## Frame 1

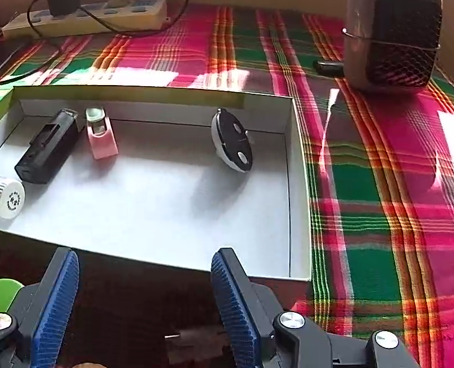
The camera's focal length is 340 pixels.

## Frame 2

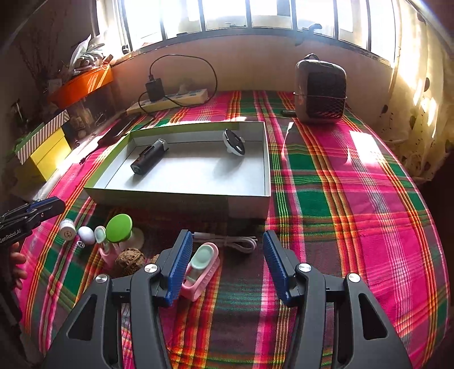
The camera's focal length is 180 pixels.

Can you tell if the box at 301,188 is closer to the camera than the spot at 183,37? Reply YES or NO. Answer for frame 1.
YES
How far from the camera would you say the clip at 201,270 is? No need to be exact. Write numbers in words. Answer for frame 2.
twelve centimetres
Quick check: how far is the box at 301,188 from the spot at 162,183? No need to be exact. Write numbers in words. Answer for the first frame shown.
nine centimetres
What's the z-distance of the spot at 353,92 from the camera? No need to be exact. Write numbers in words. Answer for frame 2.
forty-one centimetres
